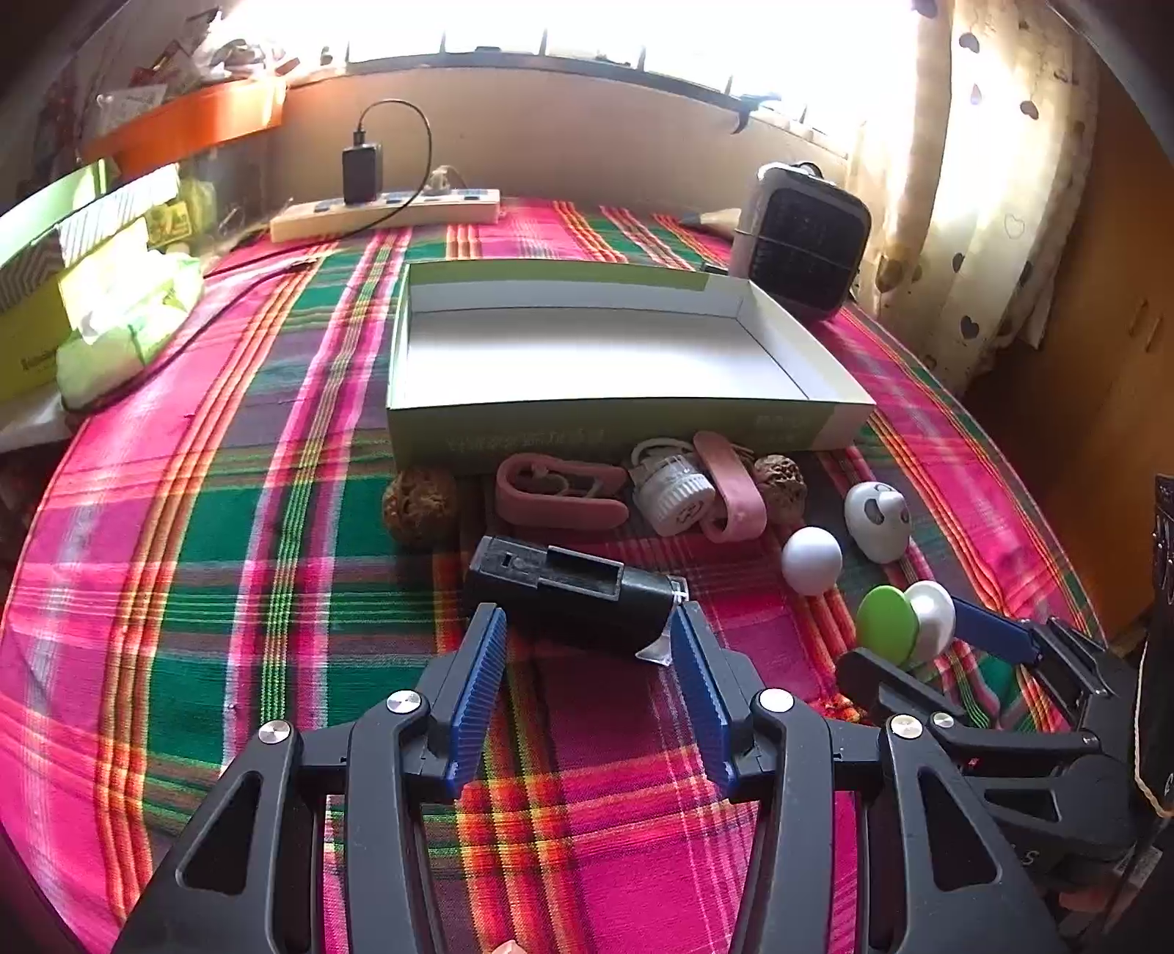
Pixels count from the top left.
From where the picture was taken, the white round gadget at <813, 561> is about 15.2 cm away.
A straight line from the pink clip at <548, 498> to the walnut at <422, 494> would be 4.2 cm long.
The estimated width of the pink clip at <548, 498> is 2.5 cm.
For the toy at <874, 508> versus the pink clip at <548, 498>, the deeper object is the toy.
